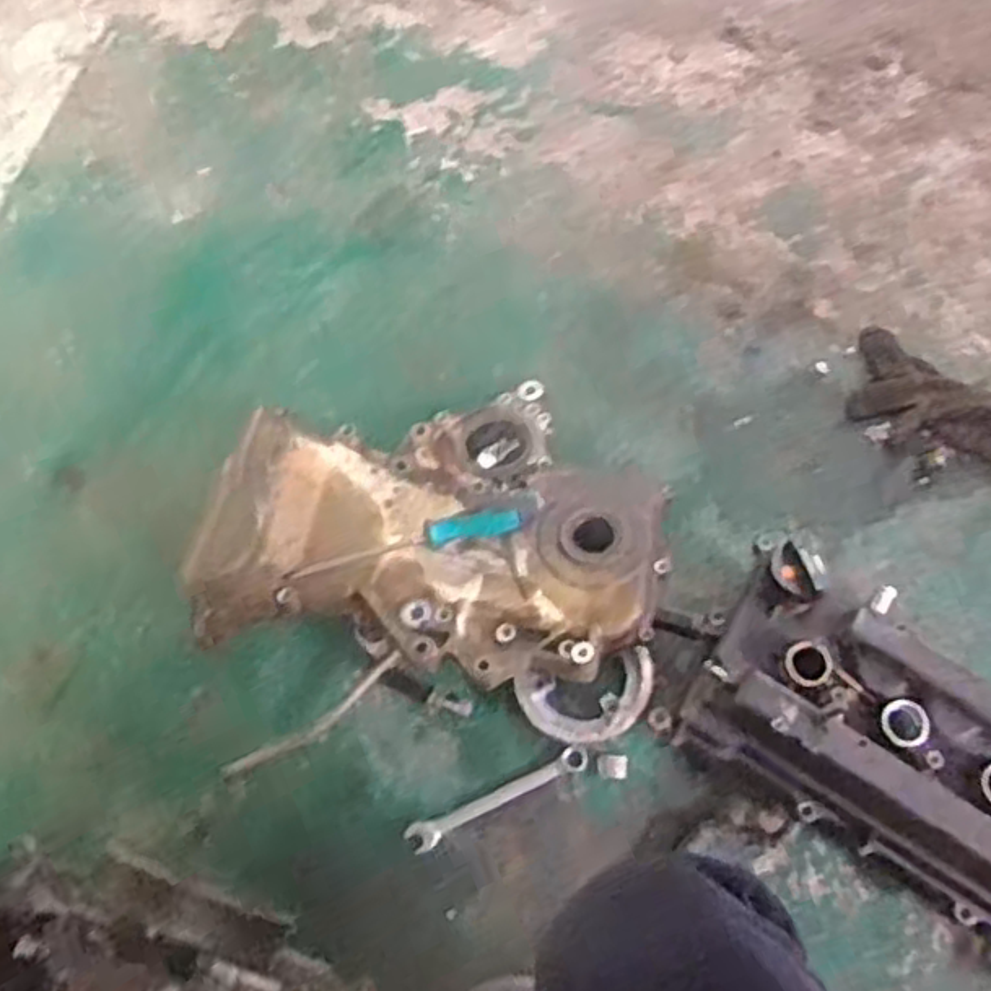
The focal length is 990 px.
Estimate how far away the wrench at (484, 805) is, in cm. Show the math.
Edge pixels: (408, 844), (588, 756)
True span across the line of sight ≈ 17.5 cm
Apparent span = sqrt((588 - 408)^2 + (844 - 756)^2) = 200 px
Distance from the camera = focal length * true span / apparent span = 990 * 17.5 / 200 = 86.6 cm
